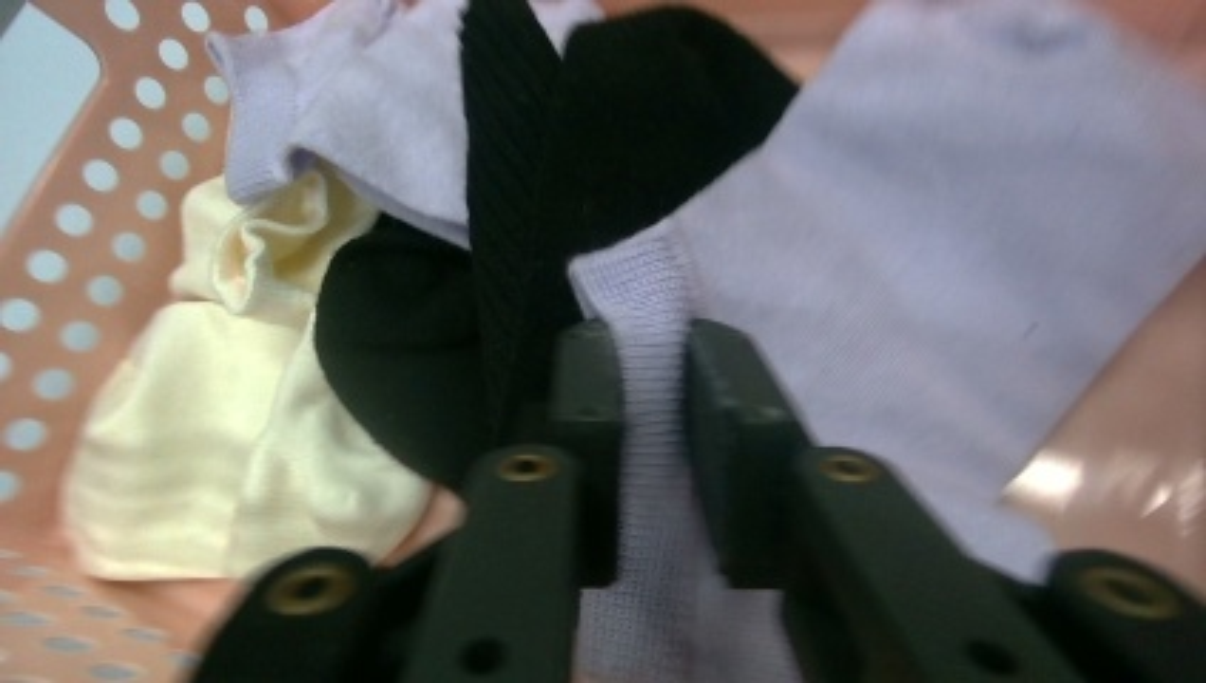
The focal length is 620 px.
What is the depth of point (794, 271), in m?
0.12
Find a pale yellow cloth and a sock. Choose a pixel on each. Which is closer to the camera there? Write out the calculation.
Pale yellow cloth: at (228, 473), depth ~ 16.4 cm
Sock: at (940, 249), depth ~ 11.9 cm
Comparison: 11.9 < 16.4
Closer to the camera: sock
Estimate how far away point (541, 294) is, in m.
0.11
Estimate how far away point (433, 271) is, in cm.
14.7
